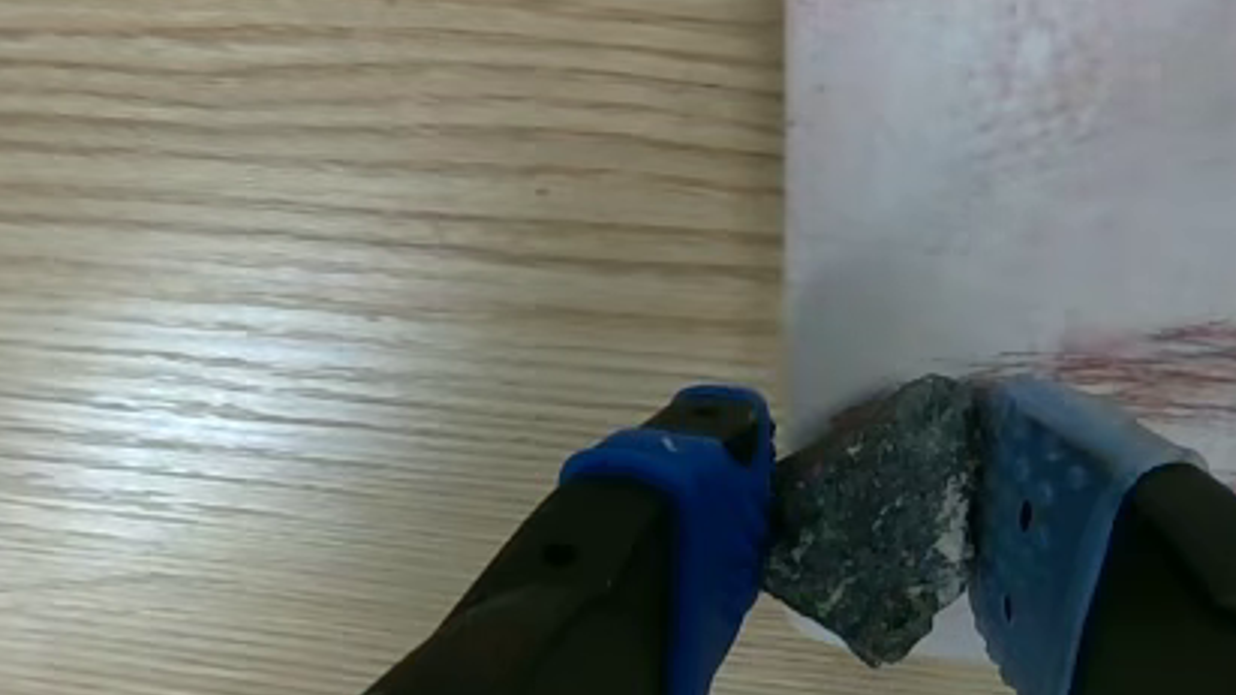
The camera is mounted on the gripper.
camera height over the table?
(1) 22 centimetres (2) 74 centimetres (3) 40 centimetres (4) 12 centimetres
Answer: (4) 12 centimetres
